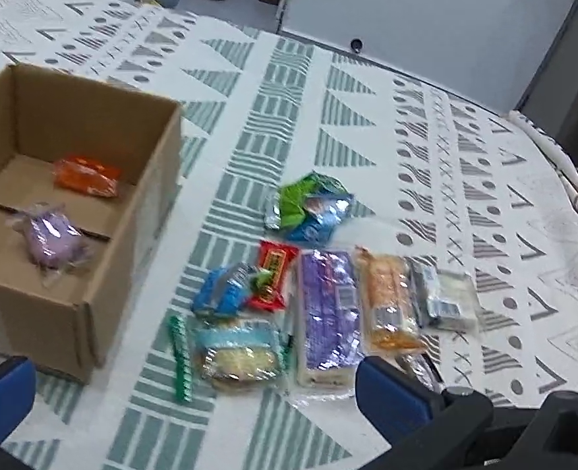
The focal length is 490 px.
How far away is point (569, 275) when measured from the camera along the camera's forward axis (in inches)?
19.16

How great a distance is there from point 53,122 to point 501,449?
0.380 m

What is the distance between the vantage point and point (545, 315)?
0.448 m

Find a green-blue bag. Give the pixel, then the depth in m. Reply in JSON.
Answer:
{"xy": [308, 206], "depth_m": 0.395}

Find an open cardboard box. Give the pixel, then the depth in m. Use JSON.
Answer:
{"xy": [18, 226], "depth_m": 0.308}

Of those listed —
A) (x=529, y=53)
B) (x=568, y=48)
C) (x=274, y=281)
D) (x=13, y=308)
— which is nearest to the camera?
(x=13, y=308)

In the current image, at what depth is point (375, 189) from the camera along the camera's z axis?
49.6cm

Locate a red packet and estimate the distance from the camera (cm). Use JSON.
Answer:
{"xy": [279, 269], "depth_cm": 36.7}

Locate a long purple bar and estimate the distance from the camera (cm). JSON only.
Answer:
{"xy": [324, 318], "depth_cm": 34.4}

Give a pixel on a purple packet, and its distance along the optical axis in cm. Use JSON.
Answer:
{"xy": [51, 236], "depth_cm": 30.8}

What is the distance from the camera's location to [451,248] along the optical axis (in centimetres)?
47.6

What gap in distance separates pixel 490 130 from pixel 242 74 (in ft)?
1.182

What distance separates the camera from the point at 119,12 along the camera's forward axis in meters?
0.626

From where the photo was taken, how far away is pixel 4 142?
349 millimetres

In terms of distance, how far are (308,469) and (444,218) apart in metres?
0.308

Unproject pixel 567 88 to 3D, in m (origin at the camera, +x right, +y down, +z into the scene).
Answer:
(0.907, -0.453, 1.330)

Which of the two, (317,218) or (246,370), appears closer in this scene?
(246,370)

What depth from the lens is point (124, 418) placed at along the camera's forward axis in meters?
0.274

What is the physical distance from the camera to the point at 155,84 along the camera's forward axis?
1.720ft

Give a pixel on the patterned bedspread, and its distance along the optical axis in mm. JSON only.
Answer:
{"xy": [268, 81], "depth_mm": 589}

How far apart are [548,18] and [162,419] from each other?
5.522ft

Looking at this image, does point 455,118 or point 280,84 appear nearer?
point 280,84

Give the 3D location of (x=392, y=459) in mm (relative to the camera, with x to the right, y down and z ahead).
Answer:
(18, 36, 73)
